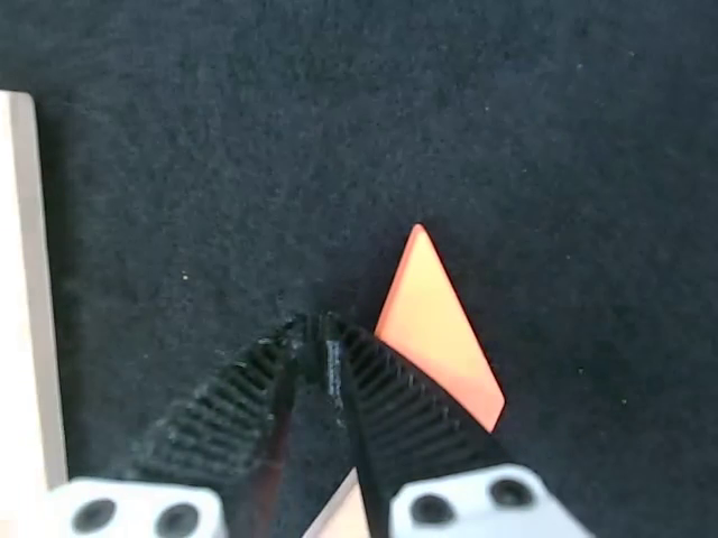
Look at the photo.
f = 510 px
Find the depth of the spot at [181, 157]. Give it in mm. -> 116
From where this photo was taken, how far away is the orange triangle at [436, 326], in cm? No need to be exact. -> 11
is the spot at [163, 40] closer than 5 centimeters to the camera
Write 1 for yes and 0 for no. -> 0
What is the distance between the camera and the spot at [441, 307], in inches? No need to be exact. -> 4
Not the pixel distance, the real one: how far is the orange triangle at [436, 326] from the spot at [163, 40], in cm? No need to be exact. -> 9
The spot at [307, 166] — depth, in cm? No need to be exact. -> 12
